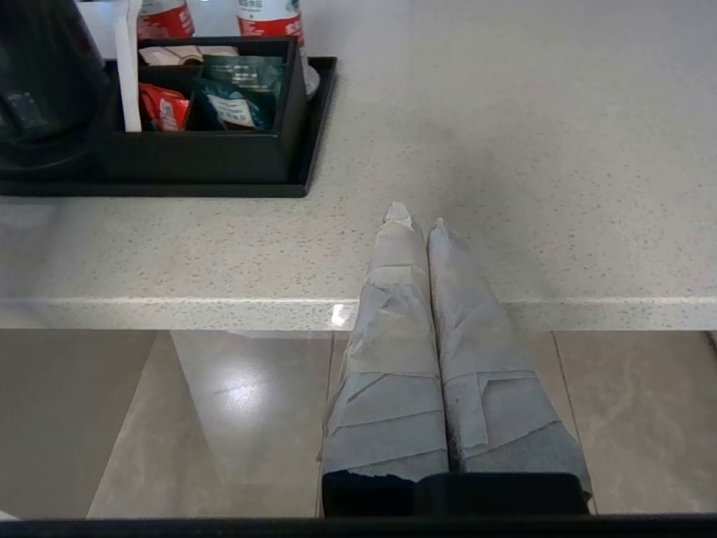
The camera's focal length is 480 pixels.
In this photo, of pixel column 42, row 167 and pixel column 241, row 480, the one closer to the camera is pixel column 42, row 167.
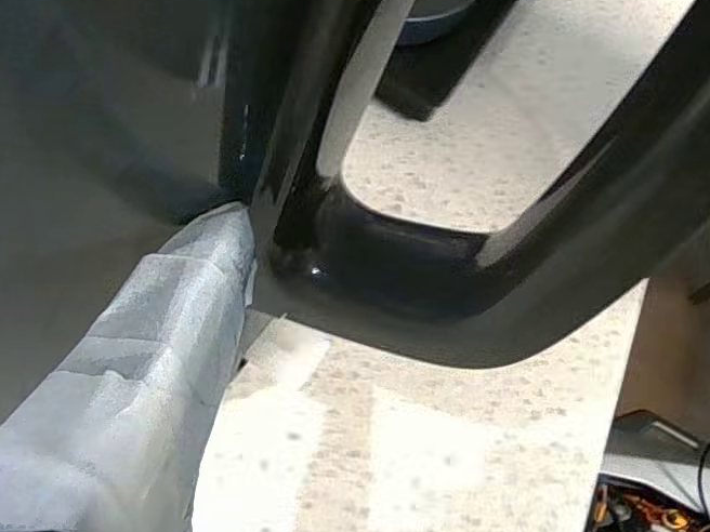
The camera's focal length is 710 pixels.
In this photo, of pixel column 569, row 515 and pixel column 669, row 399, the one closer to the camera is pixel column 569, row 515.
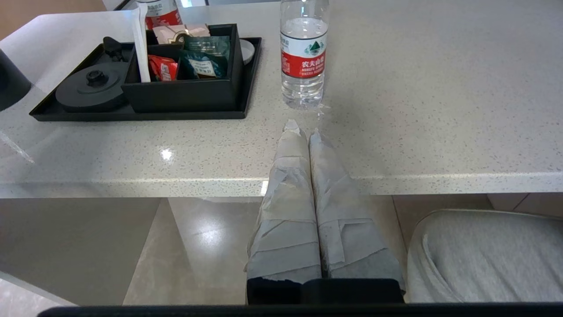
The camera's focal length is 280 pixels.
In this photo, of the grey padded seat at column 484, row 255 and pixel column 188, row 167, the one closer to the camera is pixel column 188, row 167.
